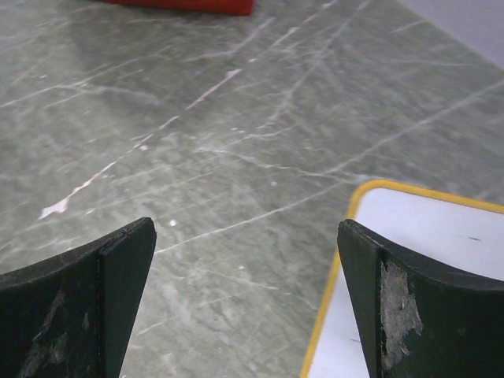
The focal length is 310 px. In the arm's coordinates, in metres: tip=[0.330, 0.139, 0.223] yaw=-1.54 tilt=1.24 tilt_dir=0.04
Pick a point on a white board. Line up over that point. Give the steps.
White board: pixel (455, 230)
Spot straight below the gripper: (261, 268)
Offset right in the picture ≈ 0.151 m
Offset up in the picture ≈ 0.014 m
Picture right, in the arm's axes = (cos(yaw), sin(yaw)) = (cos(-1.54), sin(-1.54)) = (0.031, -1.000)
Picture up, in the arm's axes = (-sin(yaw), cos(yaw)) = (1.000, 0.031)
Move = offset right · picture right + offset up · picture up = 0.151 · (0.031, -1.000) + 0.014 · (1.000, 0.031) = (0.019, -0.151) m
Goal = tip + move = (0.330, 0.139) + (0.019, -0.151) = (0.349, -0.012) m
Length of the move = √(0.019² + (-0.151)²) = 0.152 m
Lined up already (within 0.02 m)? 0.152 ≥ 0.02, so no
